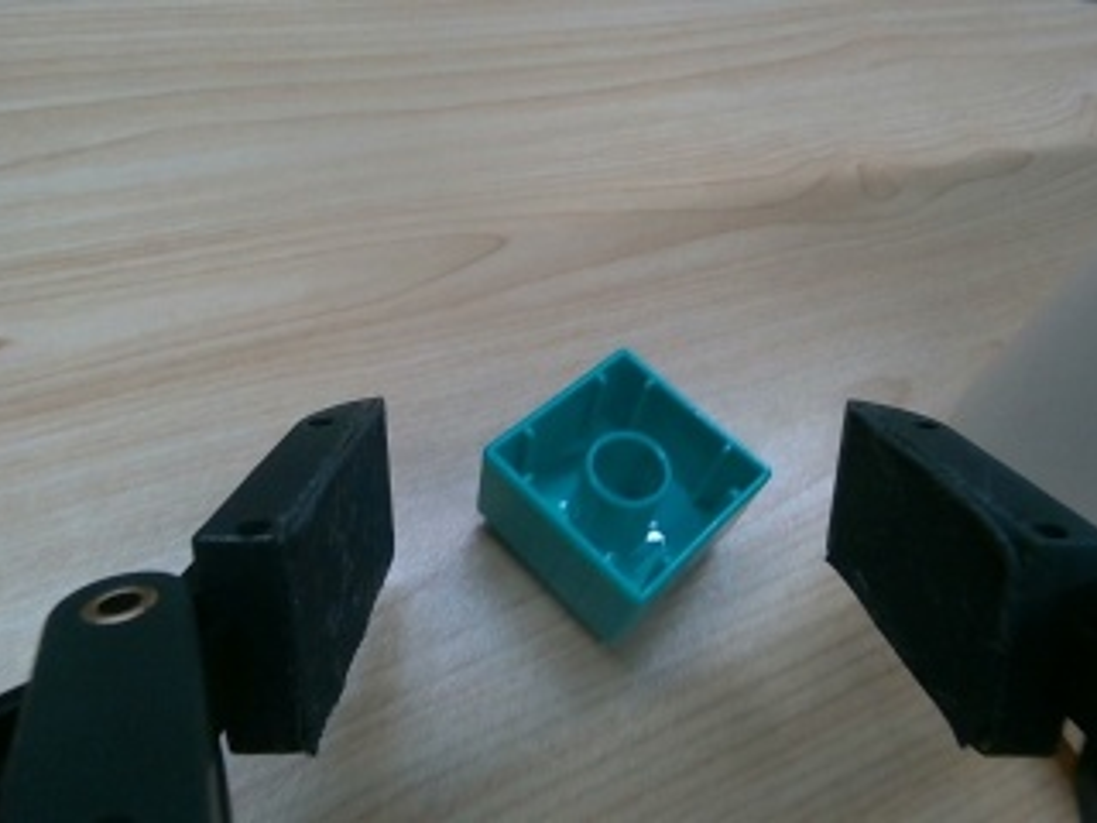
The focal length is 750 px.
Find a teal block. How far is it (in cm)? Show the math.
Location: (584, 492)
Edge pixels: (527, 569), (690, 406)
Span in pixels = sqrt((690 - 527)^2 + (569 - 406)^2) = 231 px
True span ≈ 3.6 cm
Distance = focal length * true span / span in pixels = 750 * 3.6 / 231 = 11.7 cm
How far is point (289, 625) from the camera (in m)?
0.07
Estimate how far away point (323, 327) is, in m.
0.14
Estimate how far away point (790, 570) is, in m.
0.13
